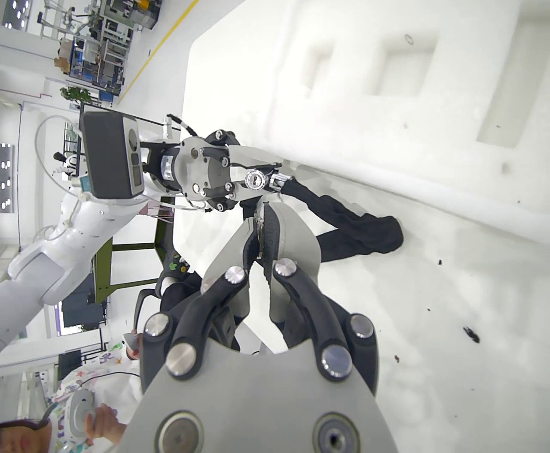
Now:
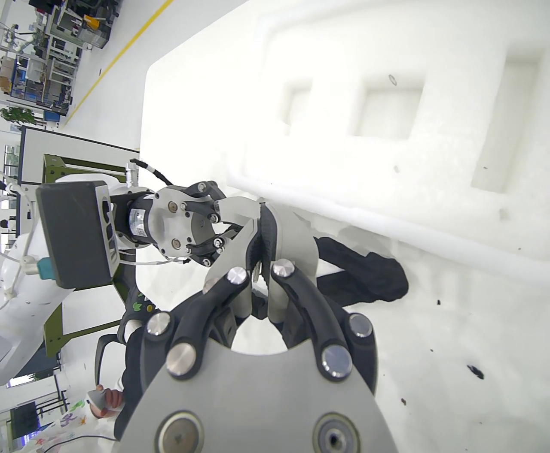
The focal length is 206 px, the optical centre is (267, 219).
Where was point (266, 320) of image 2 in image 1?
hidden
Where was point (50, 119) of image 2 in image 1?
[104, 98]
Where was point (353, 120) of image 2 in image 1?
[369, 80]
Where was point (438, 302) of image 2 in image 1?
[439, 261]
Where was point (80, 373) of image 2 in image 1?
[122, 327]
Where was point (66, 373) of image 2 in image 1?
[110, 328]
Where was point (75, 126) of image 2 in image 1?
[127, 105]
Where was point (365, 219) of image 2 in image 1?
[370, 175]
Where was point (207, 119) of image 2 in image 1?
[240, 90]
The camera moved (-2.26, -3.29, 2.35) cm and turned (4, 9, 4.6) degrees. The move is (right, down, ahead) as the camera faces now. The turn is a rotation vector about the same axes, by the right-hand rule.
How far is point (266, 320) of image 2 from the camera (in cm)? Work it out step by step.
In image 1: hidden, so can't triangulate
Estimated depth ~ 28.8 cm
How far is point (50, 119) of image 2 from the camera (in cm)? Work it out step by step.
In image 1: (104, 98)
Lens distortion: too large to triangulate
Estimated depth ~ 408.6 cm
